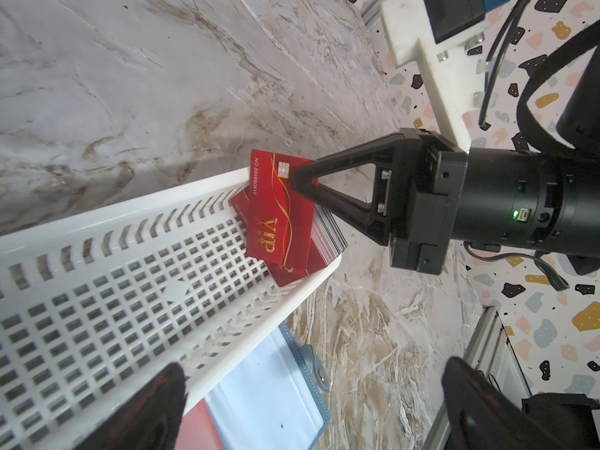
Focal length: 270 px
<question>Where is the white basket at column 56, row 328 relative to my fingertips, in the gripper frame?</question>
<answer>left by 5.3 inches, then down by 0.9 inches, then forward by 1.8 inches</answer>
